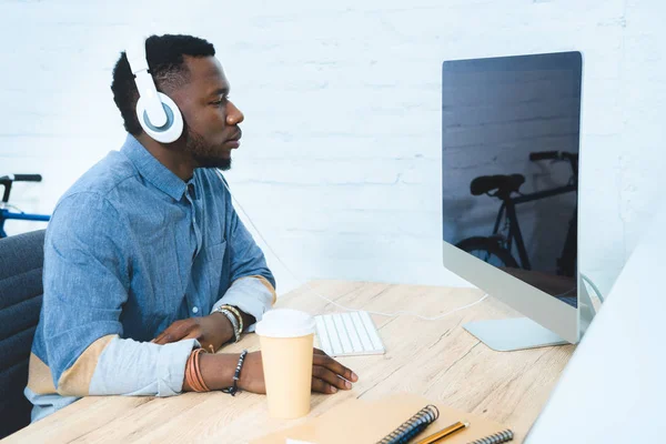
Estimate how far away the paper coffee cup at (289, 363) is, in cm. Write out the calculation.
Endpoints: (285, 308), (285, 418)
True size ≈ 15.2 cm
Size in the image = 418 - 308 = 110 px
Focal length ≈ 680 px
Depth = focal length · true size / size in the image = 680 · 15.2 / 110 = 94.0 cm
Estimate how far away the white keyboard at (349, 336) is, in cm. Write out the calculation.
Endpoints: (315, 344), (382, 340)
True size ≈ 12.9 cm
Size in the image = √((382 - 315)² + (344 - 340)²) = 67 px
Depth = focal length · true size / size in the image = 680 · 12.9 / 67 = 130.9 cm
